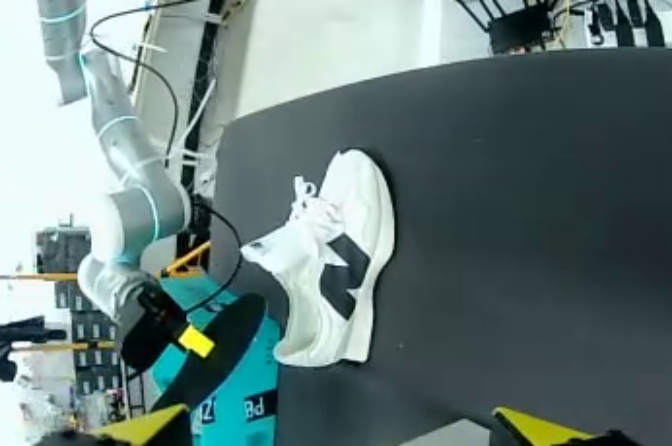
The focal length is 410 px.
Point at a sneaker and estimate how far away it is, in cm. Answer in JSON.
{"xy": [335, 253], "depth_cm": 49.7}
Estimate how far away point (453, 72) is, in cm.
42.9
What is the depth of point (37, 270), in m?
2.380
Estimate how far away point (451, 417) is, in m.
0.442
